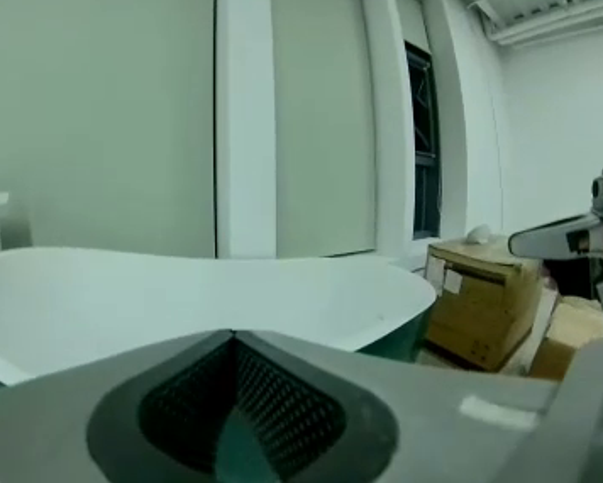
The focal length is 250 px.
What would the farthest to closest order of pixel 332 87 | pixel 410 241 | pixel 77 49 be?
pixel 410 241 > pixel 332 87 > pixel 77 49

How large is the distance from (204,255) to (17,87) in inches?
43.93

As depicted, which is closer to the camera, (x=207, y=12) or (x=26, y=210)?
(x=26, y=210)

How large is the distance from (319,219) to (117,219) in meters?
0.979

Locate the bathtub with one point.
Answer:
(192, 285)

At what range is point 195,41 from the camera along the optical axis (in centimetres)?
85.8

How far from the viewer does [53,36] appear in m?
0.513

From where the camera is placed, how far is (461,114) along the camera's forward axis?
167.4 cm

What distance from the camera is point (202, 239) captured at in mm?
1074

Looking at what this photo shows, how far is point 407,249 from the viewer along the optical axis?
152.2 cm

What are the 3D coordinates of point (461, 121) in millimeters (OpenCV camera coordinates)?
(1205, -809, 1691)

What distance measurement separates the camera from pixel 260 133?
974 mm

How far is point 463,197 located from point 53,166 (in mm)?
2458

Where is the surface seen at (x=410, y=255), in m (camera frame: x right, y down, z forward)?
(0.654, 0.089, 1.569)

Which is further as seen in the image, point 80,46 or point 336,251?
point 336,251

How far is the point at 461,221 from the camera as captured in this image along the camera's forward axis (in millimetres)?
1891

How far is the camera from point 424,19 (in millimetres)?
1580

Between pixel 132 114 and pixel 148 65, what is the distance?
0.235 meters
